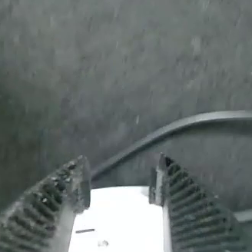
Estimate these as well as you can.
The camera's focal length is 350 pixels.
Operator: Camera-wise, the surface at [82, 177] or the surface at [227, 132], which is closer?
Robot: That would be the surface at [82, 177].
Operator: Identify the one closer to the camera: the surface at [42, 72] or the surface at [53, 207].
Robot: The surface at [53, 207] is nearer.
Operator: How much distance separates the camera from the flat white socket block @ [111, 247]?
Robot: 5.4 in from the camera.
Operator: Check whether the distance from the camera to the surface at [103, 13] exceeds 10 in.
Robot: No
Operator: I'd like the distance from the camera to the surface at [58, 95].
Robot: I'd estimate 5.5 in.
